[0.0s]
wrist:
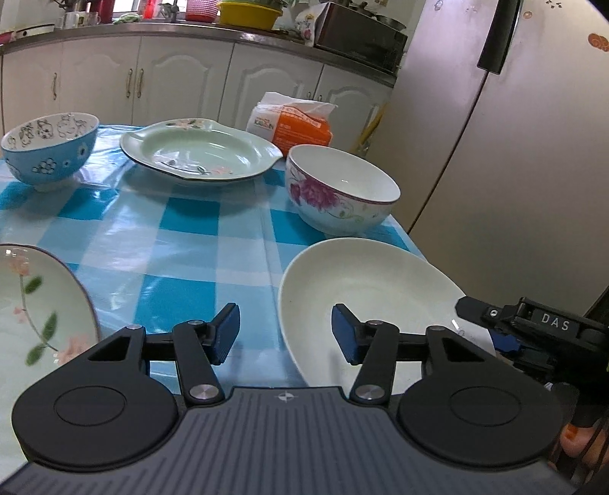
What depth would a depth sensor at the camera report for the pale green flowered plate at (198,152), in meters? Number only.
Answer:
0.338
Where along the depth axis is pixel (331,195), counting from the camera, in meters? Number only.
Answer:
0.225
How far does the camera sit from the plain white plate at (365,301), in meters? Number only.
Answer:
0.198
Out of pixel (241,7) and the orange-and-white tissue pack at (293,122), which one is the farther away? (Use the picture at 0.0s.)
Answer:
pixel (241,7)
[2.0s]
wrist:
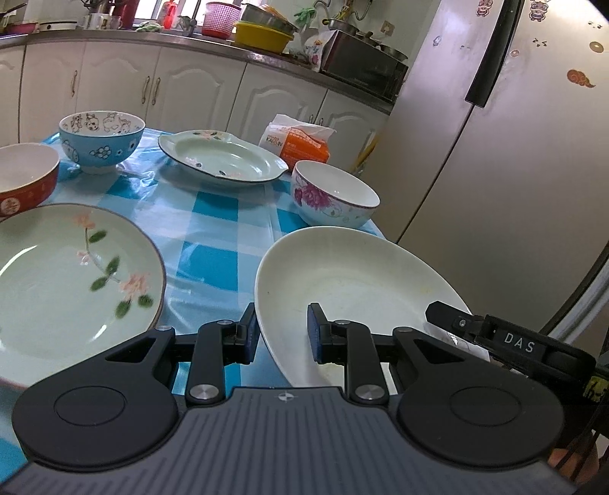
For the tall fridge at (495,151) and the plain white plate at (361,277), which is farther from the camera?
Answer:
tall fridge
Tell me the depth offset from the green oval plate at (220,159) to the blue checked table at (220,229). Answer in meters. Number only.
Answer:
-0.133
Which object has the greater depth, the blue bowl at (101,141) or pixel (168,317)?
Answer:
blue bowl at (101,141)
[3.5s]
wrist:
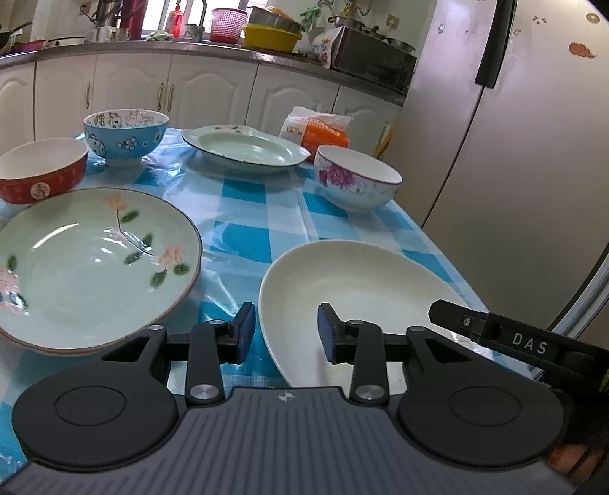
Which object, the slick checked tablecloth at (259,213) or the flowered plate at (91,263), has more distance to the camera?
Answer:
slick checked tablecloth
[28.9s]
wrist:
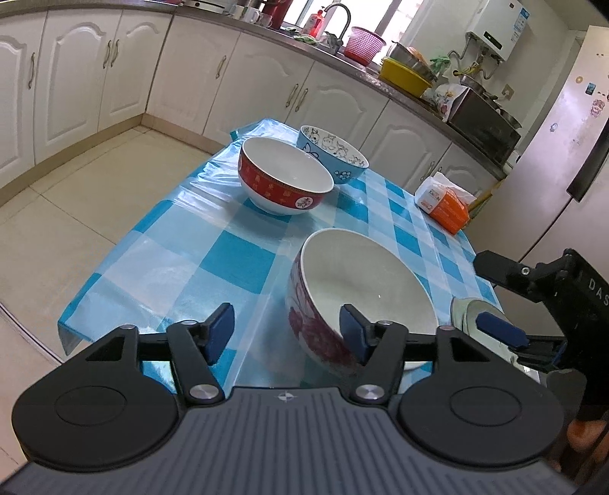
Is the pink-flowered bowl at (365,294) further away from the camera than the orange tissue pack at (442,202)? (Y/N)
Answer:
N
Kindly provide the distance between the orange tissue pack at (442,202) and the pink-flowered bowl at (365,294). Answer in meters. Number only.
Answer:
0.426
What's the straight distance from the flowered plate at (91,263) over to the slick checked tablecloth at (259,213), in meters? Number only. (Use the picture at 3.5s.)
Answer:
0.175
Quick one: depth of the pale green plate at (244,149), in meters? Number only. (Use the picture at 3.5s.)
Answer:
0.436
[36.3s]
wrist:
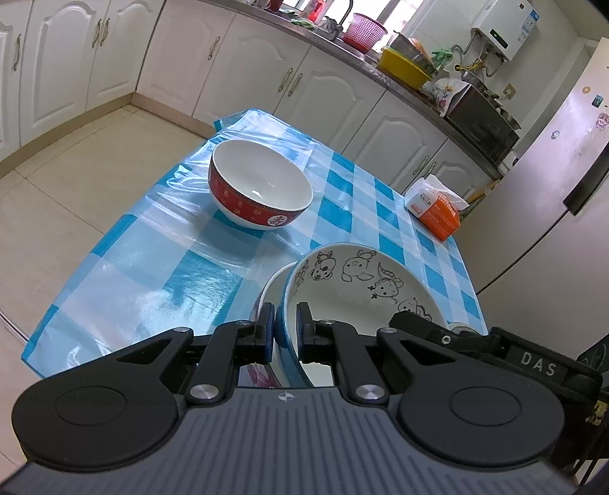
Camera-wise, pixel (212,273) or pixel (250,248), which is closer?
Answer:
pixel (212,273)
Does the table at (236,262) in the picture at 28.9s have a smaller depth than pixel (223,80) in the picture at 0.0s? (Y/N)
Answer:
Y
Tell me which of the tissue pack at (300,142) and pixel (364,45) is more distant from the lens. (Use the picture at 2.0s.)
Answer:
pixel (364,45)
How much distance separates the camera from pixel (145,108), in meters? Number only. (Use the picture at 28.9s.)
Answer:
1.269
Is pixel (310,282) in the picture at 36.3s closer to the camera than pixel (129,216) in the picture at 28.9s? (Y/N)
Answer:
Y
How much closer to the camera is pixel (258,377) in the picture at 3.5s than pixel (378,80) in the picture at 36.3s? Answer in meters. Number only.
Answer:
0.873
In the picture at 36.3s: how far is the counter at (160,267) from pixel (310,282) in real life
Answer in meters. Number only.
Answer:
0.113
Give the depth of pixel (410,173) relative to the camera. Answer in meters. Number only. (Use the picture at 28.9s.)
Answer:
1.295
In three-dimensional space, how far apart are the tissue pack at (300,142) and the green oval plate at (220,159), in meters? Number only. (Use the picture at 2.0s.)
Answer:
0.135
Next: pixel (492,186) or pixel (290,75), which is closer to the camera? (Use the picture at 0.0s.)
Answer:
pixel (492,186)
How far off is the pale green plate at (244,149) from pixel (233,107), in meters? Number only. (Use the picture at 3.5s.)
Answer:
0.830
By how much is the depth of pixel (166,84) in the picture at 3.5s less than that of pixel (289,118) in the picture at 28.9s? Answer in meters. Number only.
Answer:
0.246
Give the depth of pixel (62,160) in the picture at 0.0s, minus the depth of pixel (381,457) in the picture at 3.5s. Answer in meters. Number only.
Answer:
0.141
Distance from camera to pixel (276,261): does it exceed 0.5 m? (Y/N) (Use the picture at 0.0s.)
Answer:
N
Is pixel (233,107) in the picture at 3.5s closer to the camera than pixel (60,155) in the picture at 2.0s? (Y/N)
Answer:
N
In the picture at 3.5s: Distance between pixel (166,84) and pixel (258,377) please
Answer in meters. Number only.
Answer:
1.245
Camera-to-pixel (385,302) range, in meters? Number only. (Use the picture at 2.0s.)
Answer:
0.197
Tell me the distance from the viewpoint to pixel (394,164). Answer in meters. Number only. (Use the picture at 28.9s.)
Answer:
1.283
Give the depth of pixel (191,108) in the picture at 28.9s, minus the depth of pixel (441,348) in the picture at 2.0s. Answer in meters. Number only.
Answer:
1.175
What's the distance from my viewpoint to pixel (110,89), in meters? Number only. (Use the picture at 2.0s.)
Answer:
0.900
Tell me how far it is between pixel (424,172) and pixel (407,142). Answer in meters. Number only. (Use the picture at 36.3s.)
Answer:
0.181
